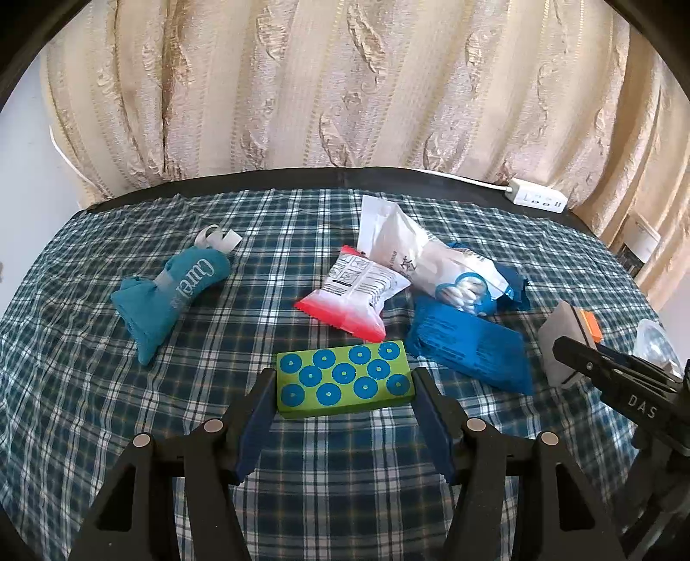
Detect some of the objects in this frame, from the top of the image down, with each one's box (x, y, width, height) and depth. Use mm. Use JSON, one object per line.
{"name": "white power strip", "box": [505, 179, 63, 34], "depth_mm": 385}
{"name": "white plastic food bag", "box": [357, 195, 156, 120], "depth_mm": 169}
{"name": "red white snack package", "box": [295, 246, 115, 97], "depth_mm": 178}
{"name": "teal rolled towel", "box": [111, 246, 119, 119], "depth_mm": 145}
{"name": "blue snack package", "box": [405, 293, 128, 102], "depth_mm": 159}

